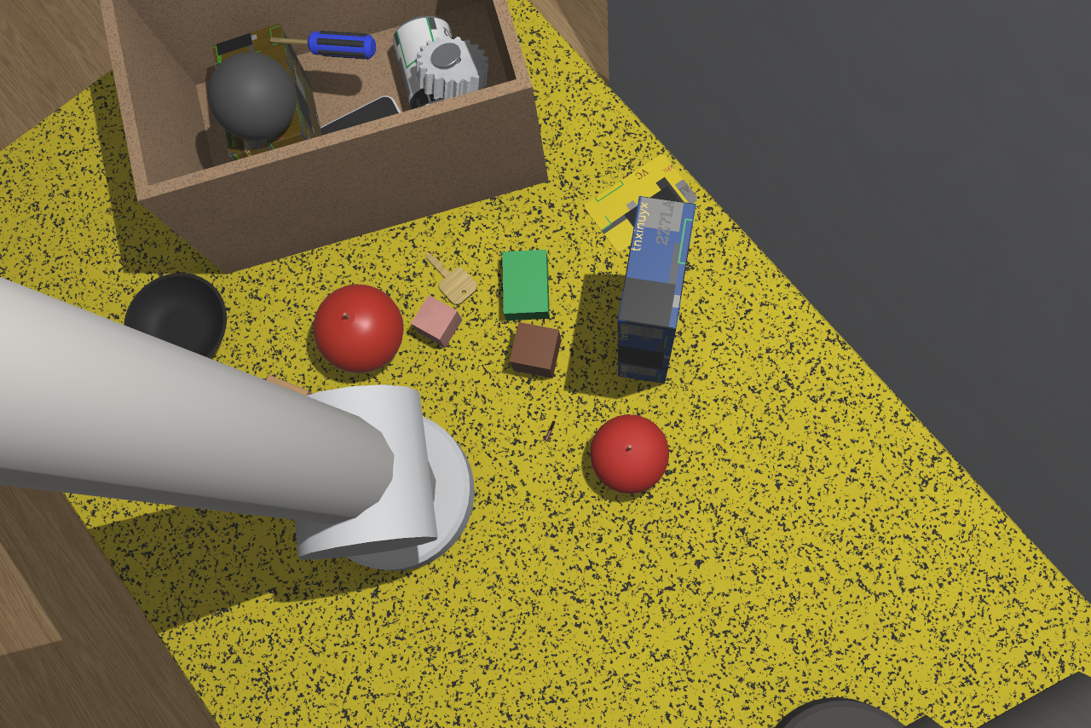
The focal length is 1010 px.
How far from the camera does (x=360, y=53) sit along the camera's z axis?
2.740 feet

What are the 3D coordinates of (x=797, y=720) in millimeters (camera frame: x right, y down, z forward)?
(187, 266, 749)

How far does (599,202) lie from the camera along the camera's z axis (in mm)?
889

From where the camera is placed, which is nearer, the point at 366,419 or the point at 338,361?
the point at 366,419

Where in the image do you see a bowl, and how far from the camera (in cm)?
(180, 312), 89.0 cm

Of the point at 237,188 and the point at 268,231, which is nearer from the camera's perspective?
the point at 237,188

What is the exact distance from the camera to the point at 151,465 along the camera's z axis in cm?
42.8

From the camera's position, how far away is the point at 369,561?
0.797m

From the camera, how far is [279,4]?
865mm

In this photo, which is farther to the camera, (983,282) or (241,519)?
(983,282)

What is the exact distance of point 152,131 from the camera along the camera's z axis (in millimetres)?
782

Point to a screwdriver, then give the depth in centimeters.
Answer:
[336, 44], 83.5 centimeters

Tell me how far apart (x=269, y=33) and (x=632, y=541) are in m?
0.529

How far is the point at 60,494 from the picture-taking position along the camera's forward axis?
1.704 meters

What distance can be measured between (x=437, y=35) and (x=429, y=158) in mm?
152

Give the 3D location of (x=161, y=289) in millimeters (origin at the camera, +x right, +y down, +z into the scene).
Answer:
(-337, -66, 884)

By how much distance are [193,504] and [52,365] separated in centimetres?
15.5

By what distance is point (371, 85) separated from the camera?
92.9 centimetres

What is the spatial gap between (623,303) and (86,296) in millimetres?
516
